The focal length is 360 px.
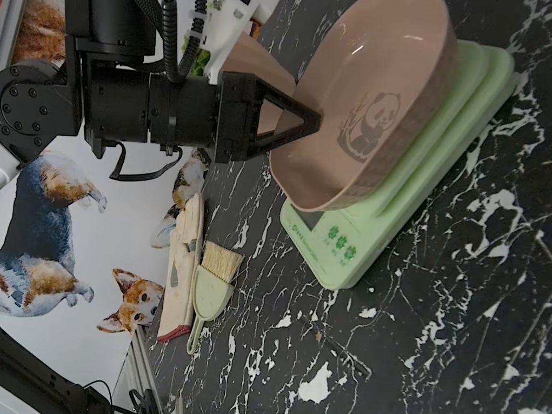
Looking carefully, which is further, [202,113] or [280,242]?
[280,242]

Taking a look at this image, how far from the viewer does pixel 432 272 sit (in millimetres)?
274

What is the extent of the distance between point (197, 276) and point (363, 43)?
0.382 m

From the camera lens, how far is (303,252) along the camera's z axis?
345 millimetres

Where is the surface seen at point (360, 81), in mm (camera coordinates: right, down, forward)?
(61, -90, 327)

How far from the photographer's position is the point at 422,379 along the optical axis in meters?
0.250

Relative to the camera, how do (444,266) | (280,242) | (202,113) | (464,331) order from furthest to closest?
(280,242), (202,113), (444,266), (464,331)

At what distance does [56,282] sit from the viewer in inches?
26.41

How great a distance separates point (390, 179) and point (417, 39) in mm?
94

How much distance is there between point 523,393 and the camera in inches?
8.27

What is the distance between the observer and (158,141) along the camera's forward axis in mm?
297

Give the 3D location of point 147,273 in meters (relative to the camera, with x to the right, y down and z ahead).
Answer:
(-0.290, 0.139, 0.766)

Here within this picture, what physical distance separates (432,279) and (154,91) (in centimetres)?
23.7

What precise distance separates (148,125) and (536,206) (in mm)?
253

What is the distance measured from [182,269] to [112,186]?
23.8 centimetres

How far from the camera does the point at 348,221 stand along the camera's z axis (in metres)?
0.311

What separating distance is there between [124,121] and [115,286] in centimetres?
55.9

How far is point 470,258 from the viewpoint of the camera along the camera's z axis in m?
0.260

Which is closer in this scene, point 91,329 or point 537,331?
point 537,331

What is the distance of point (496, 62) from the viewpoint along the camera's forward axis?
0.873ft

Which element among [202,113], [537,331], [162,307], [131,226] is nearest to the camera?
[537,331]

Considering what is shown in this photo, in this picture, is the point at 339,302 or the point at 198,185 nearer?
the point at 339,302

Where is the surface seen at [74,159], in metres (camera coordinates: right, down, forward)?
(-0.394, -0.090, 0.657)
